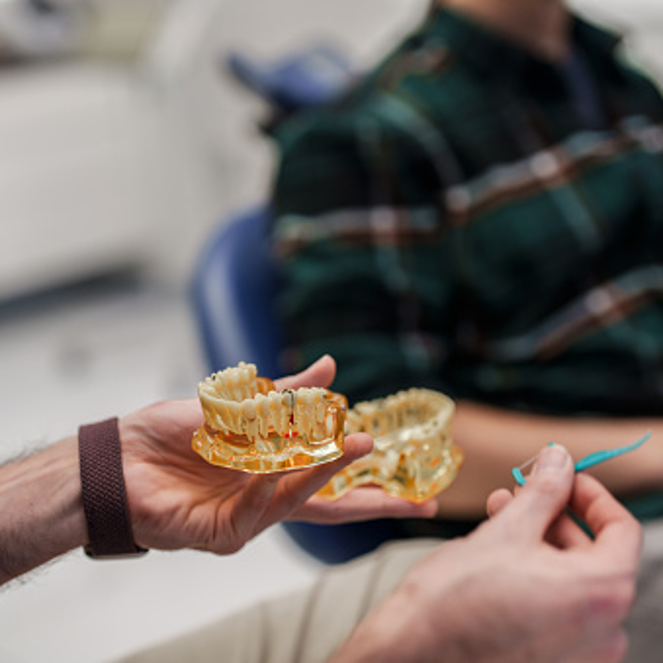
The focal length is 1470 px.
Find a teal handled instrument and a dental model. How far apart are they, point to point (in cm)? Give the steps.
Teal handled instrument: at (583, 460), depth ≈ 77.9 cm
Dental model: at (266, 423), depth ≈ 73.4 cm
Difference in the image plane ≈ 16.8 cm
Depth difference = 77.9 - 73.4 = 4.5 cm
Total distance = √(difference in the image plane² + depth difference²) = √(16.8² + 4.5²) = 17.4 cm
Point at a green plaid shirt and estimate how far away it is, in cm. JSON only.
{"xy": [505, 235], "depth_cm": 114.1}
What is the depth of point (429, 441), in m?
0.81
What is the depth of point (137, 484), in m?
0.80
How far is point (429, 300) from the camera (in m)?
1.11
